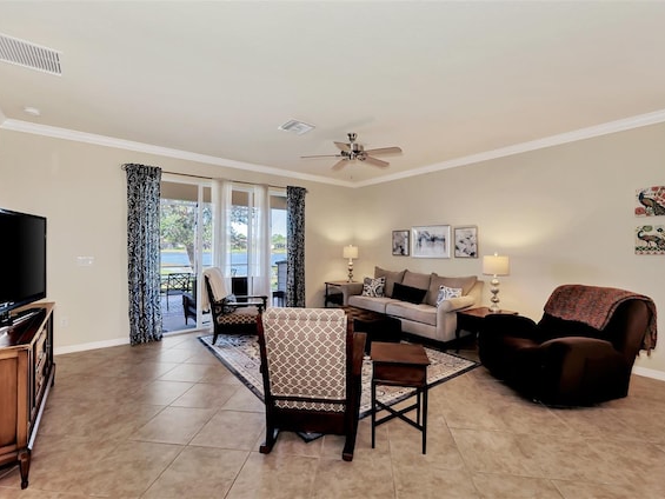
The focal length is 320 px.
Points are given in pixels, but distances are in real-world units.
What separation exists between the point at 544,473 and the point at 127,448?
2.77m

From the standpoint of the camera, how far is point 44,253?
10.0 ft

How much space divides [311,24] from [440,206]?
4067 millimetres

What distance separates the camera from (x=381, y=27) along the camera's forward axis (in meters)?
2.15

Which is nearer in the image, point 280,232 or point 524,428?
point 524,428

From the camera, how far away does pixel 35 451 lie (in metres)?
2.21

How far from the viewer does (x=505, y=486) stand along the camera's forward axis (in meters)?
1.90

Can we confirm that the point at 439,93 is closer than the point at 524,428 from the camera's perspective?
No

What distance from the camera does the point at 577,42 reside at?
2285 millimetres

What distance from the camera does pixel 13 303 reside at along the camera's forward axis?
247cm

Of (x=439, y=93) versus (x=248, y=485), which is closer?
(x=248, y=485)

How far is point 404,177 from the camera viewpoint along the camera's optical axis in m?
6.18

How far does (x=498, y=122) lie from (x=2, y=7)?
4.37 metres

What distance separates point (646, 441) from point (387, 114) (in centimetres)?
356

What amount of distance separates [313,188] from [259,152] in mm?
1765

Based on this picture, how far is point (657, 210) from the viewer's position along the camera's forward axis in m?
3.46

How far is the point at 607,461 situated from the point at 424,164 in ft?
14.9

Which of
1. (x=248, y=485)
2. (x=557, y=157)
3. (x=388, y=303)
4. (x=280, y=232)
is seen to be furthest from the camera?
(x=280, y=232)

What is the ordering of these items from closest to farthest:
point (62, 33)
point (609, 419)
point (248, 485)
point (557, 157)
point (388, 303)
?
point (248, 485) → point (62, 33) → point (609, 419) → point (557, 157) → point (388, 303)

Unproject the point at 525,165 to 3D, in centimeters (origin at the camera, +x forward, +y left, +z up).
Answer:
(450, -272, 119)

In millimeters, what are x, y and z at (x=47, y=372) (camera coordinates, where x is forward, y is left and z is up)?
(2928, 2592, -1117)

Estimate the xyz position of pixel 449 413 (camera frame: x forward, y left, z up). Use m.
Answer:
(2.75, -1.00, -1.41)

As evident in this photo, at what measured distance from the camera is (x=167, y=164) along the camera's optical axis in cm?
489
